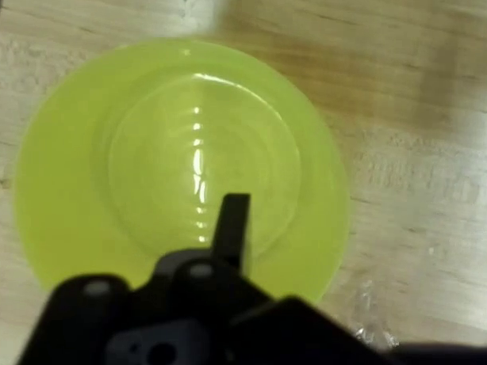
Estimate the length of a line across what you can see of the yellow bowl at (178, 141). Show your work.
Physical size ≈ 12.5 cm
Edge pixels: (15, 160), (345, 175)
Size in the image = √((345 − 15)² + (175 − 160)²) = 330 px
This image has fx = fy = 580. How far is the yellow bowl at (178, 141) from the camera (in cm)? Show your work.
Distance from the camera = focal length × physical size ÷ size in the image = 580 × 12.5 ÷ 330 = 22.0 cm
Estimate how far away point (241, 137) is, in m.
0.243
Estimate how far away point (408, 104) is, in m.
0.240
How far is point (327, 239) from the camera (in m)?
0.235
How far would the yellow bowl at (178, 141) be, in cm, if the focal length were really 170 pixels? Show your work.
Distance from the camera = focal length × physical size ÷ size in the image = 170 × 12.5 ÷ 330 = 6.4 cm
